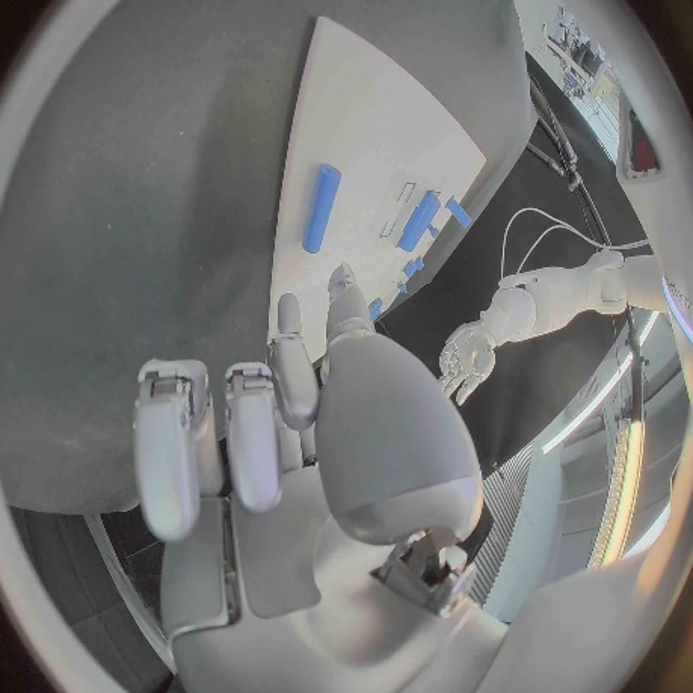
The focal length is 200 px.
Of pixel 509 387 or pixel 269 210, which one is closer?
pixel 269 210

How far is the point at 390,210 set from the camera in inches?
6.88

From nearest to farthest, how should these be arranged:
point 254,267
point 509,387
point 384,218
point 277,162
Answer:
point 277,162, point 254,267, point 384,218, point 509,387

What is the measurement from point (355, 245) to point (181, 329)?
16.9 cm

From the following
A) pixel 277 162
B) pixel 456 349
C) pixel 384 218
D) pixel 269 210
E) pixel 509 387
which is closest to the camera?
pixel 277 162

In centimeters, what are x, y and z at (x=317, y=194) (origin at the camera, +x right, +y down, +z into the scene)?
(-1.6, -7.3, 10.8)

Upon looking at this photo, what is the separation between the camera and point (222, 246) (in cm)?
10.2

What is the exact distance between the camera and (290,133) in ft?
0.263

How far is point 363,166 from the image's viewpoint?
0.411 ft

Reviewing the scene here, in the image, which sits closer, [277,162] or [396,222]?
[277,162]

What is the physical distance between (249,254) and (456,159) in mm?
257

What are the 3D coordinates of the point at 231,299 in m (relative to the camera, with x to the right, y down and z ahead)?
(-0.086, -0.028, 0.138)

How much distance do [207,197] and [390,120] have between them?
0.398 ft

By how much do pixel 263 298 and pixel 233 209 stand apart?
0.081 m

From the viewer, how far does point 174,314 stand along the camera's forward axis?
4.06 inches

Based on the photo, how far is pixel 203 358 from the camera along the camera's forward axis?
0.153 m

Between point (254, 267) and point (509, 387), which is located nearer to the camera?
point (254, 267)

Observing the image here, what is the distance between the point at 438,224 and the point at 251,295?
323 millimetres

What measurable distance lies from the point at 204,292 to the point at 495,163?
1.765ft

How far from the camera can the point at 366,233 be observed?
0.197 m

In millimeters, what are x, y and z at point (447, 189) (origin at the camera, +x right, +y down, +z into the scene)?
(147, -179, 240)

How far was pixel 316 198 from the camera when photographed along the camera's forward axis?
4.34 inches

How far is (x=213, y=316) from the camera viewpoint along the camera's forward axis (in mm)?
133
